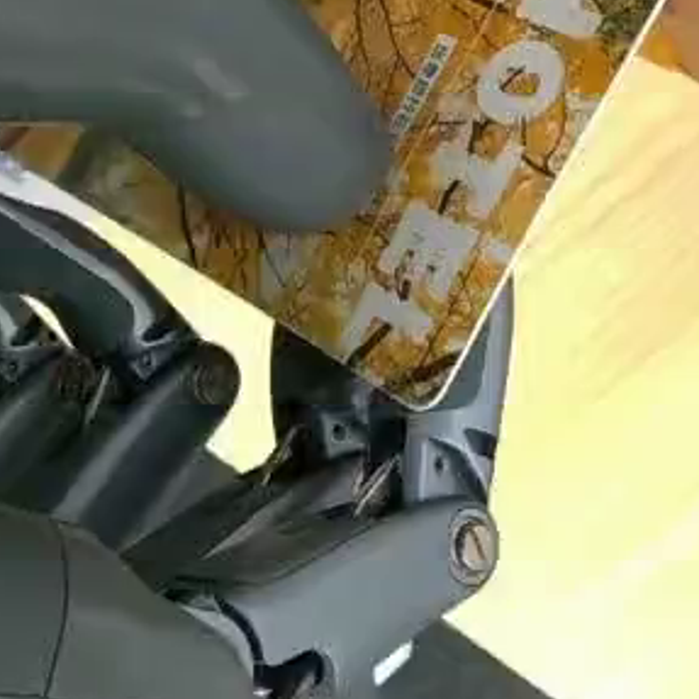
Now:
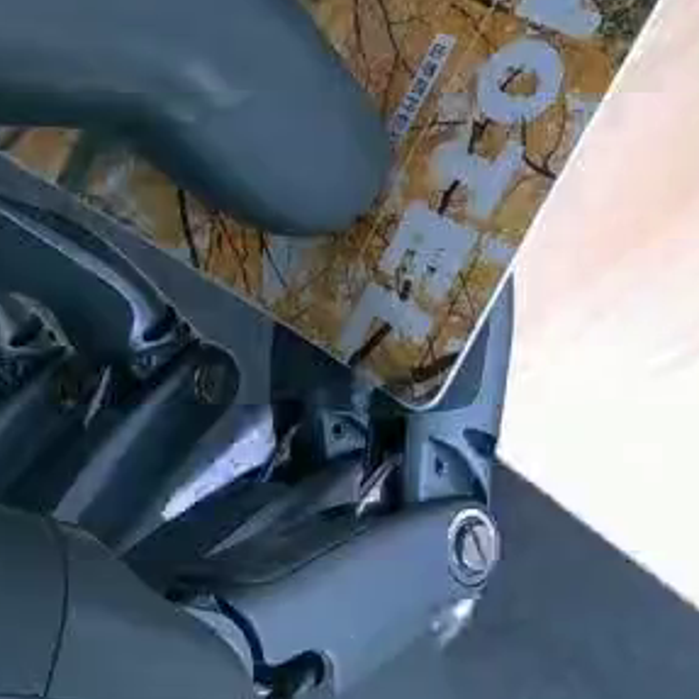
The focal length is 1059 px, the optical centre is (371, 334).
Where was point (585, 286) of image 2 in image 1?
[549, 447]
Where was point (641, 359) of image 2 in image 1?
[612, 523]
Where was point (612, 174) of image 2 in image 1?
[569, 329]
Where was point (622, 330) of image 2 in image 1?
[589, 493]
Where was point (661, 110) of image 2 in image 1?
[613, 264]
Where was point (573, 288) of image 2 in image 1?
[537, 450]
